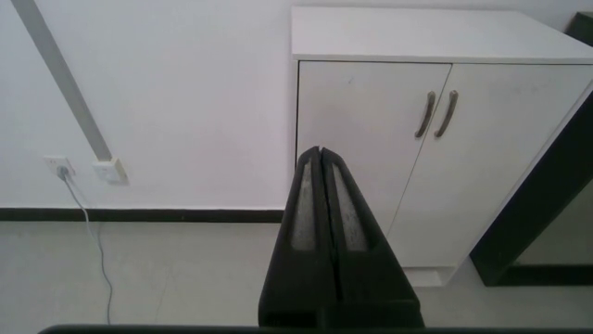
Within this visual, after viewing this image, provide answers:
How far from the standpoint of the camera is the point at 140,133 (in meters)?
0.871

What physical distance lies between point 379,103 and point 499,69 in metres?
0.190

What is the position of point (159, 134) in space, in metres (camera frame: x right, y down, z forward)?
(-0.387, -0.108, 0.875)

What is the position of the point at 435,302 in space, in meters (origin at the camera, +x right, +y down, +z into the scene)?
(0.448, 0.417, 0.969)

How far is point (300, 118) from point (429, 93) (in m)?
0.214

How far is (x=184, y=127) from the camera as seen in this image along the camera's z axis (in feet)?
2.825

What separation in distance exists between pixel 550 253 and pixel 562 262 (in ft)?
0.325

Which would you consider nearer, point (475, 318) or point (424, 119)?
point (424, 119)

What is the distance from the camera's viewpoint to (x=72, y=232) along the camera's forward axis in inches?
43.31

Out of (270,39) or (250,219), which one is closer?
(270,39)

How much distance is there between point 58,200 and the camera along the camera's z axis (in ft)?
3.496

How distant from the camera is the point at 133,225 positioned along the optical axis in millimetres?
1122

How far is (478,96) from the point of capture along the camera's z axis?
19.96 inches

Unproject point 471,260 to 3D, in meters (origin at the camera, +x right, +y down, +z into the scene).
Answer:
(0.615, 0.308, 1.063)

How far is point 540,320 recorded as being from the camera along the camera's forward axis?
939 mm

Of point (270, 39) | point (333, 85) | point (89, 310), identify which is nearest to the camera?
point (333, 85)

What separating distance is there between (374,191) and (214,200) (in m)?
0.614

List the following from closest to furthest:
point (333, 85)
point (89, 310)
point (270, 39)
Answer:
point (333, 85), point (270, 39), point (89, 310)

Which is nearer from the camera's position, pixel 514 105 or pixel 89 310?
pixel 514 105

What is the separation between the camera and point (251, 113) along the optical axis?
83.3 centimetres

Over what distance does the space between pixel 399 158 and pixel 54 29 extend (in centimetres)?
79.9

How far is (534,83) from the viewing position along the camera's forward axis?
495mm

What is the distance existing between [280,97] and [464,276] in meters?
0.848
